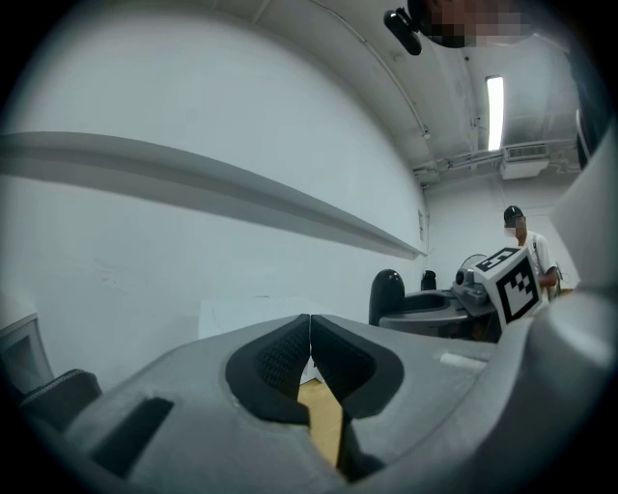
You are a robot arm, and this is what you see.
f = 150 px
Could you estimate how far point (x=323, y=239) is from the camera? Give it in meters. Just the number.
Answer:
0.913
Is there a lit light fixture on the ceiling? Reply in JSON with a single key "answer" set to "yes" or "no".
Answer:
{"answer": "yes"}
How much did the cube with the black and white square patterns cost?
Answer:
I can't tell what the cube cost from a photo.
Judging from the image, how far is point (x=431, y=261) from the plain white wall at pixel (x=194, y=260)? Give it in meters. Just the number.
Answer:
3.840
For this image, determine the depth of the plain white wall at pixel (x=194, y=260). Give it in meters. Just the number.
Answer:
0.476
Work out how far point (x=186, y=174) is from the camera's viewpoint. Give it in meters. Just the number.
Answer:
0.453
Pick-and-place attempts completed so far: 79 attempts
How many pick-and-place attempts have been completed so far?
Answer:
So far, 79 attempts have been completed.
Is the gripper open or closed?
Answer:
The gripper is closed, with the tips of its two black fingers touching.
